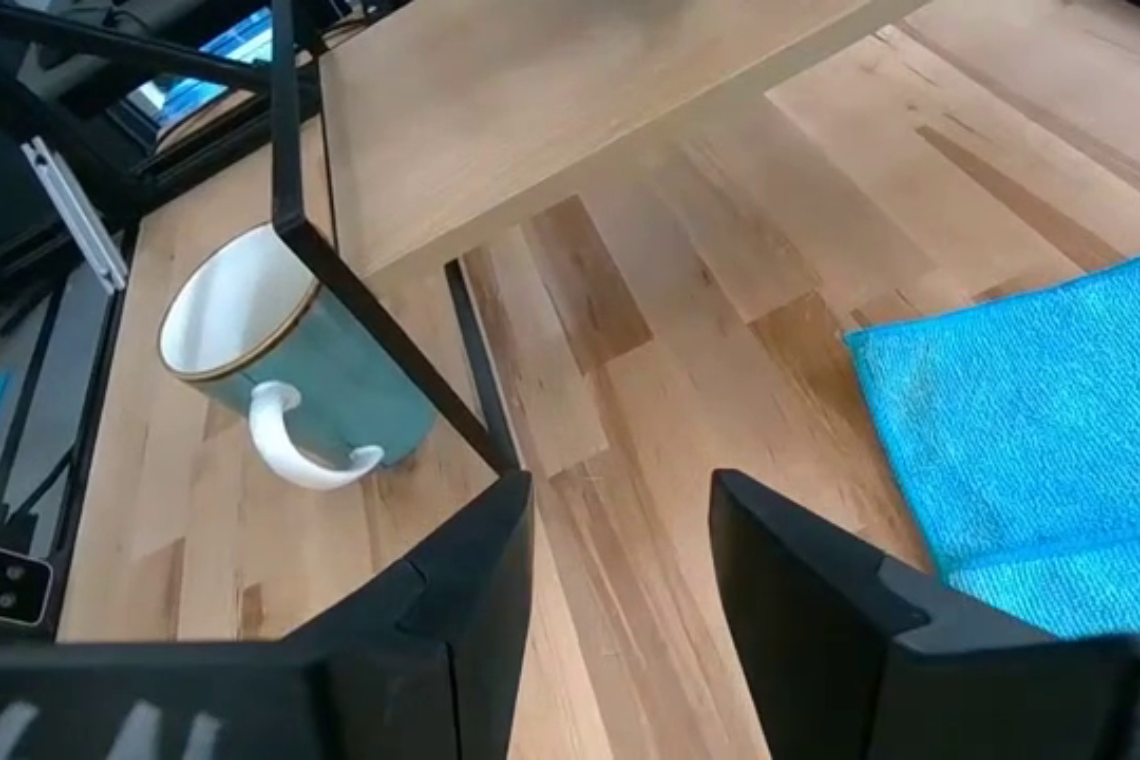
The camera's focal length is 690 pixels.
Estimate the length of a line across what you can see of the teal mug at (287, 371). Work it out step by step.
True size: about 13.3 cm
Opposite edges: (196, 272), (374, 467)
Size in pixels = sqrt((374 - 196)^2 + (467 - 272)^2) = 264 px
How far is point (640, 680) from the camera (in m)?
0.273
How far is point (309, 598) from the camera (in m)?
0.357
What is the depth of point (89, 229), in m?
0.634
